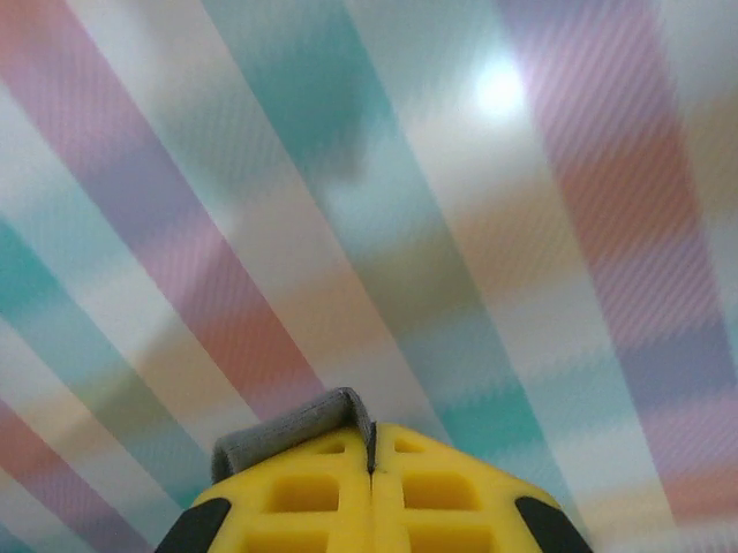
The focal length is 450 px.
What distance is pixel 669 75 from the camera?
0.305 m

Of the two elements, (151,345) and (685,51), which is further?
(151,345)

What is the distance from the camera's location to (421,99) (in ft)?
1.069

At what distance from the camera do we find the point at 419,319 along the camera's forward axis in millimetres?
406

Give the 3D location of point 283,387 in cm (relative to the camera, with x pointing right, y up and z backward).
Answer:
(-8.1, -11.0, -45.5)

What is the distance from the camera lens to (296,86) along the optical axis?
0.329 m

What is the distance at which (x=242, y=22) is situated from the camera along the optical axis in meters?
0.314

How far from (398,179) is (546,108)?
0.382 feet

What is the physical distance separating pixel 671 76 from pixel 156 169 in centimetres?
38.7

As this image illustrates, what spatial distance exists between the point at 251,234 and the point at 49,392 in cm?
31.4

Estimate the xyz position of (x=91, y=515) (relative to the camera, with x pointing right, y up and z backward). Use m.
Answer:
(-0.350, -0.306, -0.577)

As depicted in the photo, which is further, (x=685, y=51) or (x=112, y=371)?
(x=112, y=371)

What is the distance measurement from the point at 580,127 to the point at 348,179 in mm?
174

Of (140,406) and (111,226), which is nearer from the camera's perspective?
(111,226)

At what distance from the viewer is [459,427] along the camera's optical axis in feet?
1.495

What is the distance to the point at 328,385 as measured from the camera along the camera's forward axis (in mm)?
448

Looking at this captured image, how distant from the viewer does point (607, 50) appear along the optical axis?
0.302 m

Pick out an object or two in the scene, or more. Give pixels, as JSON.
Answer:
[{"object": "folded grey hem", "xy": [287, 436]}]
